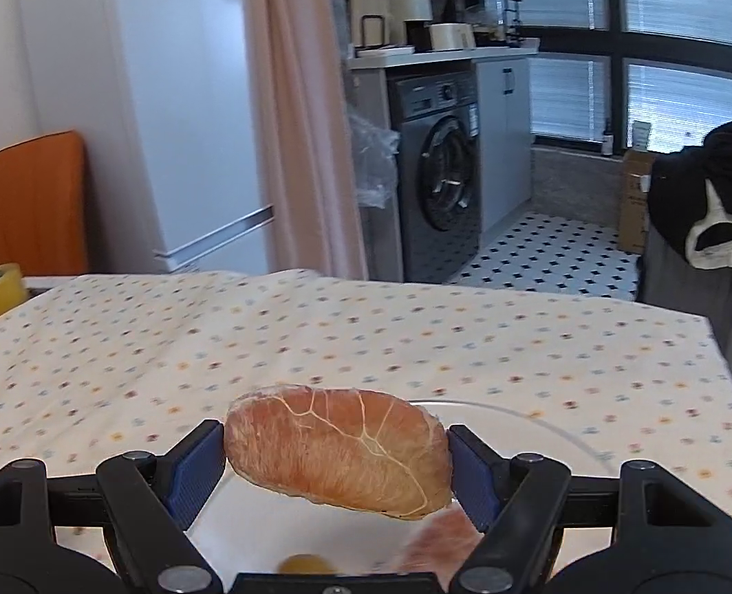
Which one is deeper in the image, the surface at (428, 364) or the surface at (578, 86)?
surface at (578, 86)
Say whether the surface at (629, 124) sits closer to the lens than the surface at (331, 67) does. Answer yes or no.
No
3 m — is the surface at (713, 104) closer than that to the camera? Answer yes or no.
Yes
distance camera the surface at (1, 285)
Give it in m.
0.484
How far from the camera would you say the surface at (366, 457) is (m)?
0.128
